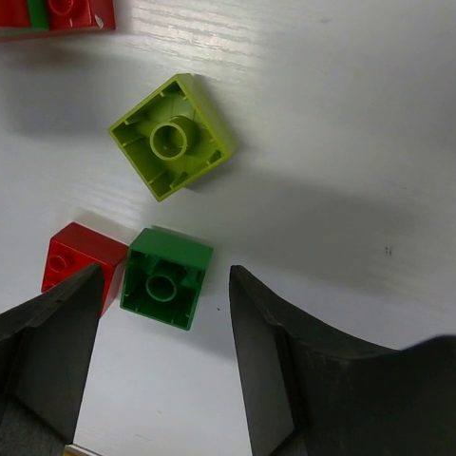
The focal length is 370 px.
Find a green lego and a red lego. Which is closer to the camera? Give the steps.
Green lego: at (167, 263), depth ≈ 15.4 cm
Red lego: at (68, 14), depth ≈ 12.7 cm
Comparison: 12.7 < 15.4
Closer: red lego
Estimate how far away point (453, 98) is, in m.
0.120
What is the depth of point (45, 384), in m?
0.088
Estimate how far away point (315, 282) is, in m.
0.157
